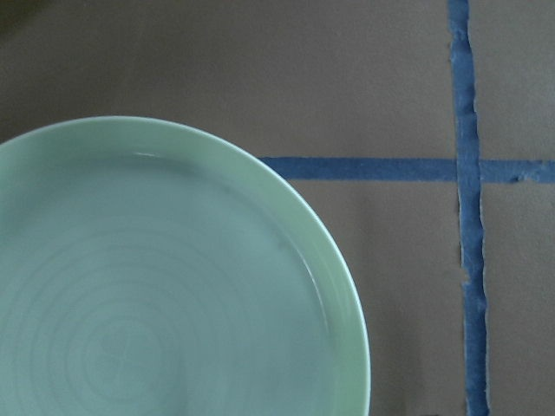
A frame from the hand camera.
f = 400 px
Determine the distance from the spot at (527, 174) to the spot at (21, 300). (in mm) About 214 mm, straight-line.
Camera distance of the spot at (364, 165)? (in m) Its depth is about 0.170 m.
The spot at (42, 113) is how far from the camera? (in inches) Close to 6.9 in.
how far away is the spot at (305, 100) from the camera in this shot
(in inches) Close to 6.9 in.
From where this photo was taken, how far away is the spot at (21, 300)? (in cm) Approximately 16.0 cm.
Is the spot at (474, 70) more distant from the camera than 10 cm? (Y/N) Y
